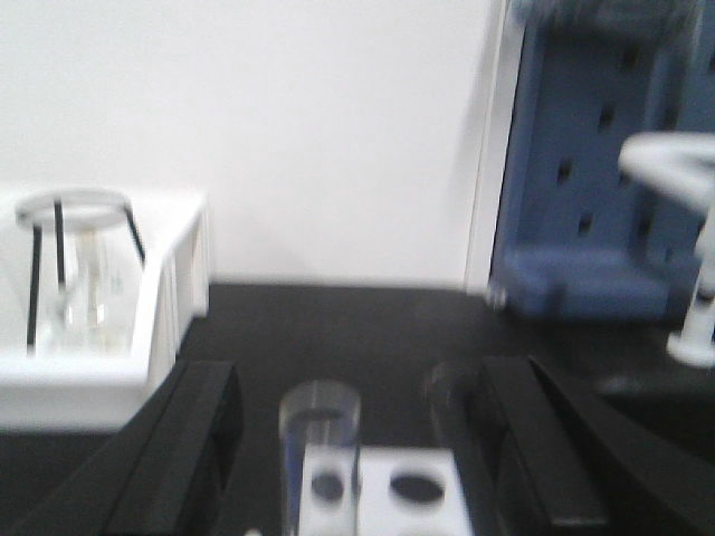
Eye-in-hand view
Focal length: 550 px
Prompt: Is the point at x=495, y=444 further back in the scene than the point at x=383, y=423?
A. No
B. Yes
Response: A

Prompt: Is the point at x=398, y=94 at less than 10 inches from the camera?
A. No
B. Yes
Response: A

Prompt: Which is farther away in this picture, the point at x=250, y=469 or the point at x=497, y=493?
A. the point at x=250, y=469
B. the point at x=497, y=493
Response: A

